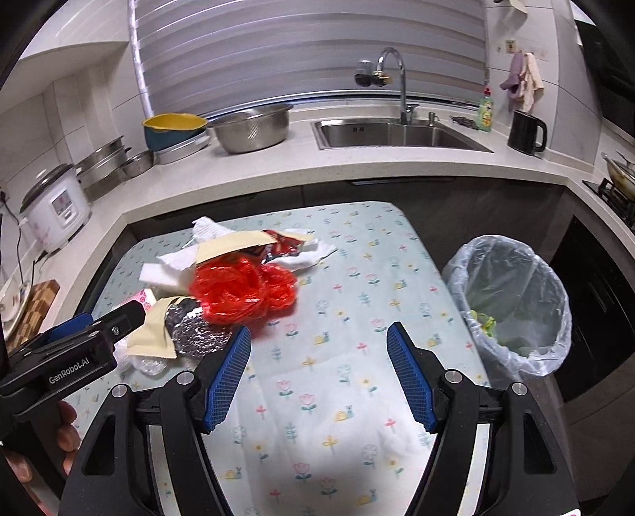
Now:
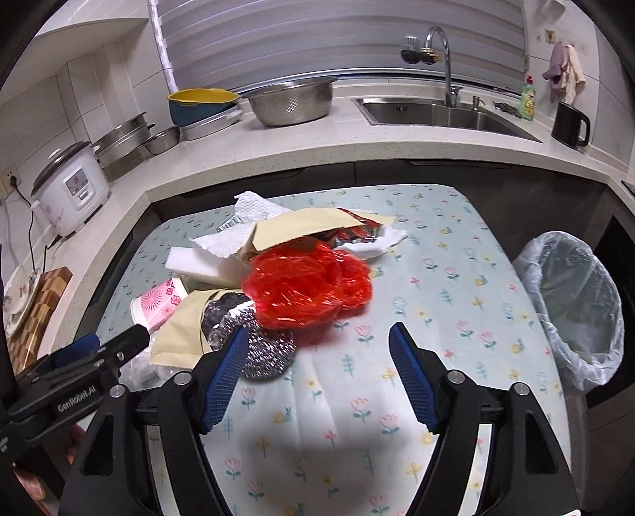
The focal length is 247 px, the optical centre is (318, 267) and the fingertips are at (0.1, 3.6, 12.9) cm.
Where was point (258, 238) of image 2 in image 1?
[199, 254]
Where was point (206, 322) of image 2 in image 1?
[170, 322]
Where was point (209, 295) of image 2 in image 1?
[170, 300]
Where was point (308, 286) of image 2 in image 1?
[236, 289]
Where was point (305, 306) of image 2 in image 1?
[234, 304]
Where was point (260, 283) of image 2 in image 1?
[201, 287]
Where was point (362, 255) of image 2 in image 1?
[294, 267]
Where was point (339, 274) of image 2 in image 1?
[261, 280]
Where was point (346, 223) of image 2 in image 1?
[262, 241]
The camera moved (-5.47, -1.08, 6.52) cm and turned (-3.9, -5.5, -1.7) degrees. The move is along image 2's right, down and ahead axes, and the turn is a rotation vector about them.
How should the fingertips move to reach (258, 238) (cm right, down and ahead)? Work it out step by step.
In image 1: (199, 254)
Lens distortion: too large to triangulate
Depth by eye ~ 16.8 cm
Right of the camera = (x - centre x) * depth / focal length = (258 - 318) * 16.8 / 247 = -4.1 cm
Down from the camera = (y - centre y) * depth / focal length = (238 - 267) * 16.8 / 247 = -2.0 cm
From the fingertips = (right, down, depth) - fingertips = (-4.1, -2.0, 16.8) - (0.1, 3.6, 12.9) = (-4.2, -5.6, 3.9) cm
Between the fingers? no
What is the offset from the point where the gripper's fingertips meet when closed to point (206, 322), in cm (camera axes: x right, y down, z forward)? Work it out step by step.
In image 1: (170, 322)
Lens distortion: too large to triangulate
Depth by eye ~ 22.0 cm
Right of the camera ~ -11.0 cm
Down from the camera ~ 5.4 cm
From the fingertips = (right, down, depth) - fingertips = (-11.0, 5.4, 22.0) - (0.1, 3.6, 12.9) = (-11.1, 1.8, 9.1) cm
Between the fingers? no
